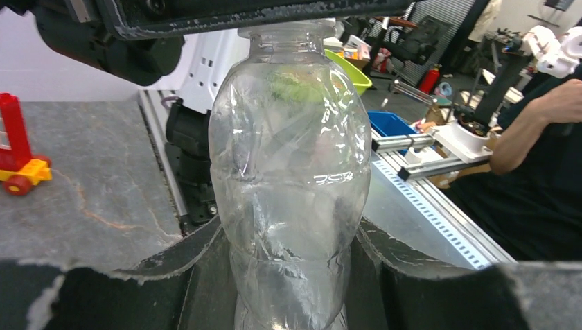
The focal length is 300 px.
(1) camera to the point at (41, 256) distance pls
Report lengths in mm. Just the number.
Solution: 356
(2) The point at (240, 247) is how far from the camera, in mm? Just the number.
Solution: 94
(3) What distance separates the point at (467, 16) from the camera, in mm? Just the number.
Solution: 2854
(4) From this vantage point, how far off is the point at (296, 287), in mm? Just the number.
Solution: 94
